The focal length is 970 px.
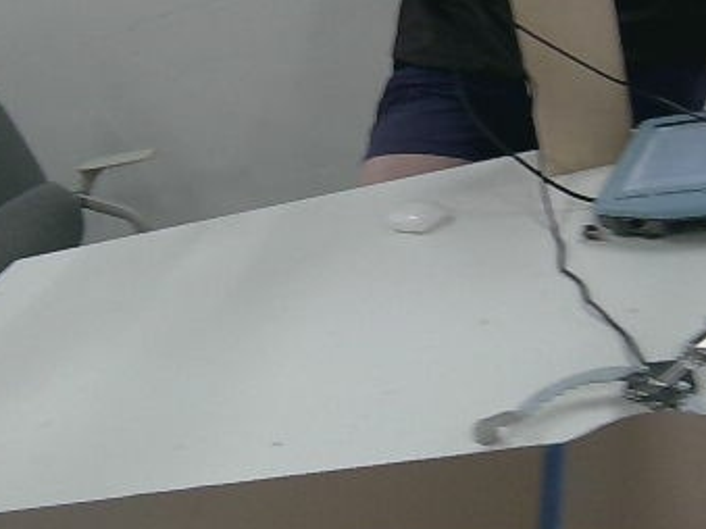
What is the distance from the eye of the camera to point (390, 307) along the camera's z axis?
0.959 m

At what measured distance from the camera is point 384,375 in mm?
838

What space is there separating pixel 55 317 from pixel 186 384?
357 mm

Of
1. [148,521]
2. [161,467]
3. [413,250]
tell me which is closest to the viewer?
[148,521]

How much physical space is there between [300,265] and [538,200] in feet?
0.926

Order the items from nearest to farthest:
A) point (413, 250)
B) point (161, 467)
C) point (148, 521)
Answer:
1. point (148, 521)
2. point (161, 467)
3. point (413, 250)

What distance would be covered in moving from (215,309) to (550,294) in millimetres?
395

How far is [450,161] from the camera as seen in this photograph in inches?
56.23

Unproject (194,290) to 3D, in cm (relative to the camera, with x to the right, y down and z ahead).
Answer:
(-18.9, 3.1, 116.0)

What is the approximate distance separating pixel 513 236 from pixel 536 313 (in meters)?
0.189

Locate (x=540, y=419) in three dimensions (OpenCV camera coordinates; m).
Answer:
(0.136, 0.113, 0.700)

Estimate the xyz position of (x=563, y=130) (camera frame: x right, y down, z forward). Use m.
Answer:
(0.252, -0.161, 1.158)

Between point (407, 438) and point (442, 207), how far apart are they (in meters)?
0.479

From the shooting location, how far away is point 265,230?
1282mm

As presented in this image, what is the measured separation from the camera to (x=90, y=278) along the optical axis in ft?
4.318

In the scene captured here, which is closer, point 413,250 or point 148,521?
point 148,521

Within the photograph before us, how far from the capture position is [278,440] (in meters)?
0.794

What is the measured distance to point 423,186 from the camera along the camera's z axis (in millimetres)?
1257

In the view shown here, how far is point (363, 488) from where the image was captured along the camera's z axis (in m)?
0.493

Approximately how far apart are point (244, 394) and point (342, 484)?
0.392 metres

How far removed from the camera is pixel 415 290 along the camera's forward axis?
3.207 feet

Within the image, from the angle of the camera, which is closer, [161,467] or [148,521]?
[148,521]
